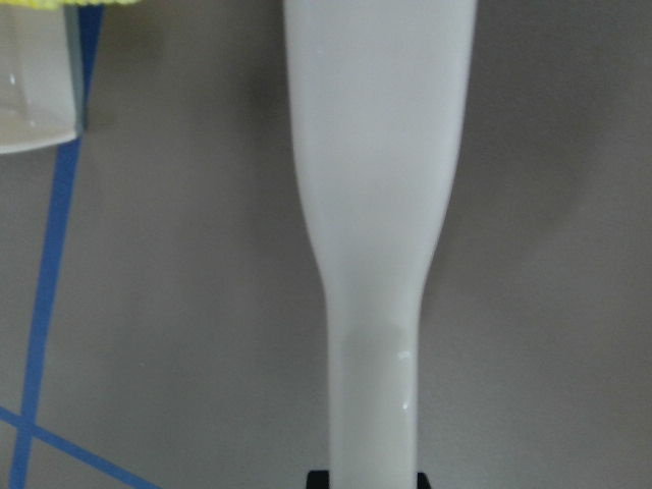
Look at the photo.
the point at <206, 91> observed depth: 0.180 metres.
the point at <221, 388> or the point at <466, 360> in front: The point at <466, 360>.
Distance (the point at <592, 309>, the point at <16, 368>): 0.284 metres.
